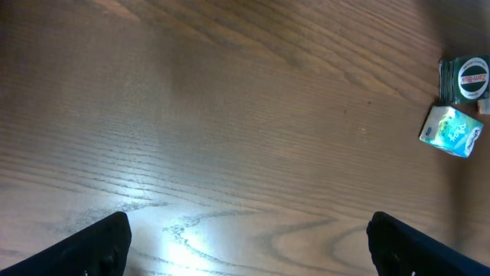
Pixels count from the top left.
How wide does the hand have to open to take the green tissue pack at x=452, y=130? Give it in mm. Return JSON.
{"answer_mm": 78}
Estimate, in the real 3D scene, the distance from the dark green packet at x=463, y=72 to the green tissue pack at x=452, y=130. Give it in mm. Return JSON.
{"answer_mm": 81}
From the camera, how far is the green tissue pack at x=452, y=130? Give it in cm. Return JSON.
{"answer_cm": 34.7}
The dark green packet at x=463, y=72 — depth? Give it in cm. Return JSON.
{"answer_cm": 33.8}
